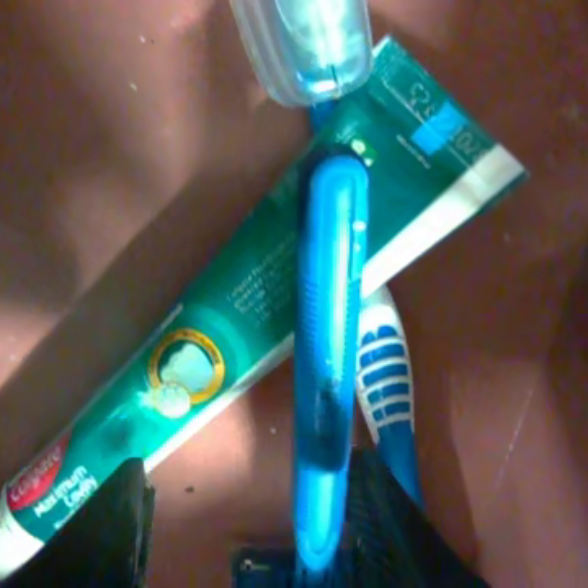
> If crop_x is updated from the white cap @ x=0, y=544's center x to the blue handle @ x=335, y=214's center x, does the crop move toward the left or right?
Right.
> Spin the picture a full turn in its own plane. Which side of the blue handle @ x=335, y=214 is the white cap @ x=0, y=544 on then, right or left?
Left.
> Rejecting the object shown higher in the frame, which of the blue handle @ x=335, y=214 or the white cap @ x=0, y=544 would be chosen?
The white cap.
